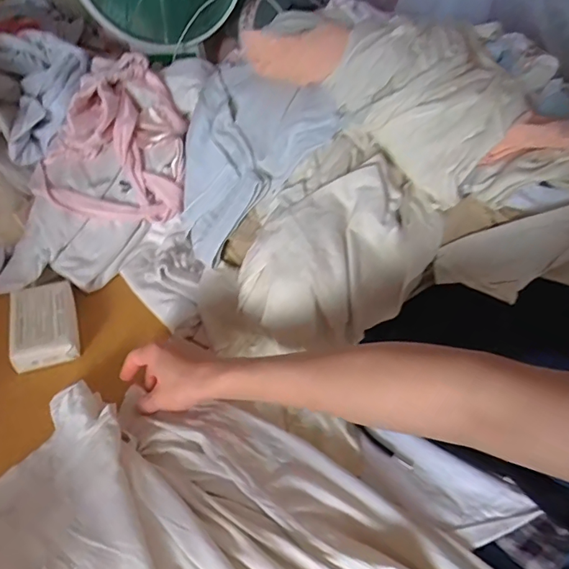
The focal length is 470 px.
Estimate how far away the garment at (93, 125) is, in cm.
63.4
